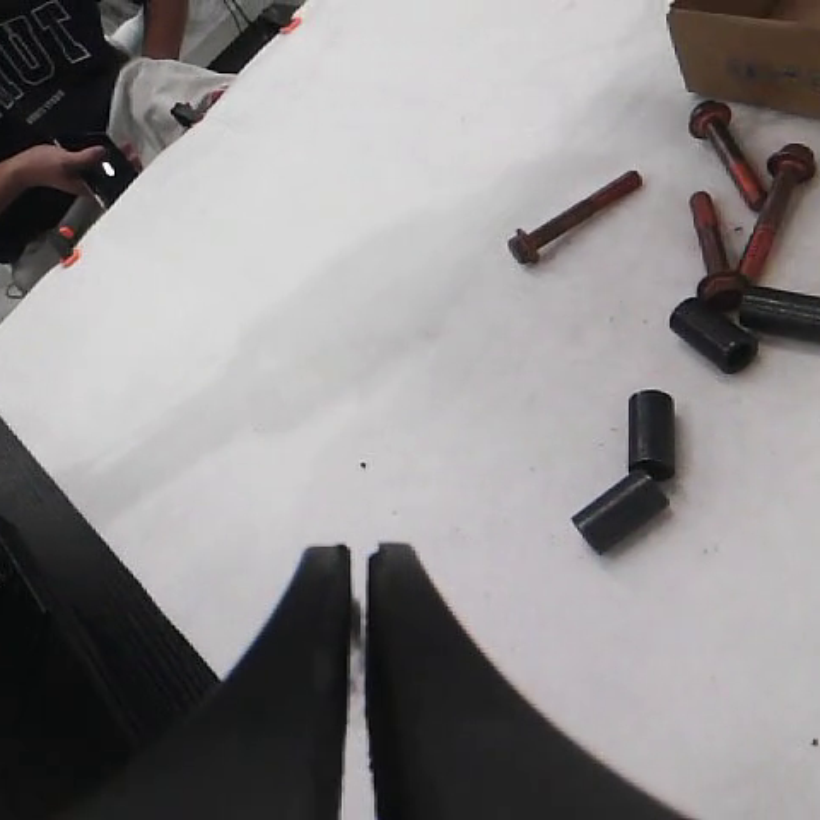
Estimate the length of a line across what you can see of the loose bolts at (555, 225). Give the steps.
Real size ≈ 7.3 cm
Endpoints: (513, 256), (632, 170)
Size in pixels = √((632 − 513)² + (256 − 170)²) = 147 px
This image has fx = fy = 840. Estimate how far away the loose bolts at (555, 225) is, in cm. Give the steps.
Depth = focal length × real size / size in pixels = 840 × 7.3 / 147 = 41.7 cm
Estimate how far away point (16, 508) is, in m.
0.547
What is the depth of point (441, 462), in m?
0.394
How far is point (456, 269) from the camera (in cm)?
46.5
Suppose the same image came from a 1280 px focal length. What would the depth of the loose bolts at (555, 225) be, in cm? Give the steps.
Depth = focal length × real size / size in pixels = 1280 × 7.3 / 147 = 63.6 cm
